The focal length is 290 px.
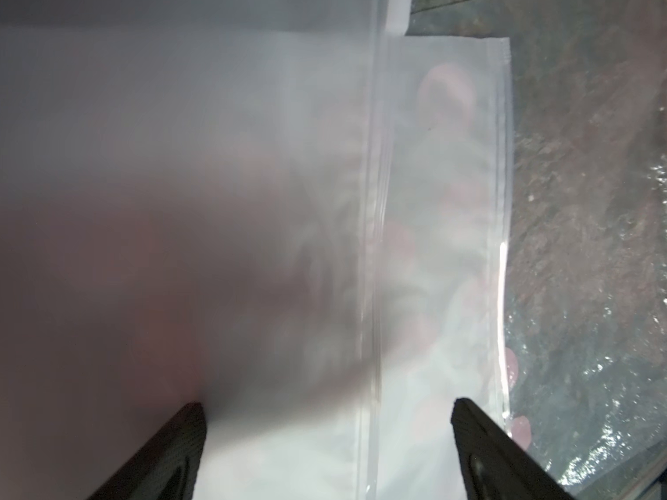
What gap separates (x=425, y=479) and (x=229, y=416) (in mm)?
101

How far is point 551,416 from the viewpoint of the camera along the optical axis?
171 mm

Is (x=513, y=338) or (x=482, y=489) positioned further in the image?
(x=513, y=338)

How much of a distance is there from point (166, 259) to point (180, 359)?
0.030 m

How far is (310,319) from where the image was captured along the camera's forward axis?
10.6 centimetres

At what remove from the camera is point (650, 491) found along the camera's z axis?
0.770ft

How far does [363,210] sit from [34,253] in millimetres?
93

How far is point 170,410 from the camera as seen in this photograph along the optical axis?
0.092 m

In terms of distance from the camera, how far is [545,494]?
6.1 centimetres

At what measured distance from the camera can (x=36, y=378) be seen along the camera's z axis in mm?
77

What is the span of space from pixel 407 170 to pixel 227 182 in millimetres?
64

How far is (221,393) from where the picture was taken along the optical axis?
9.7cm

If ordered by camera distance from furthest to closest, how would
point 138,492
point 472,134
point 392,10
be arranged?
point 472,134
point 392,10
point 138,492

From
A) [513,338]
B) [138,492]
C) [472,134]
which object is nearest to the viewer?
[138,492]

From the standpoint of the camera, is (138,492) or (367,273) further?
(367,273)

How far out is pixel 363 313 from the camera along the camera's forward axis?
114mm

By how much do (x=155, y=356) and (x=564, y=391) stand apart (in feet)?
0.682

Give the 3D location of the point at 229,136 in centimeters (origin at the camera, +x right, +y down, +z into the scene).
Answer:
(-3.1, -3.1, 8.6)

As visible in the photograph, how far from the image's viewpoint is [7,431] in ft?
0.252

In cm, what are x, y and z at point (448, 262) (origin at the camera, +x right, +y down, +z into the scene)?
(4.8, 0.5, 12.5)

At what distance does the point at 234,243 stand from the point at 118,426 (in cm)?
6.1

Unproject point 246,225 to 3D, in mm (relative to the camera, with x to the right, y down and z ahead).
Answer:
(-27, -7, 92)

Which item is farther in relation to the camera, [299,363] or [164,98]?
[299,363]
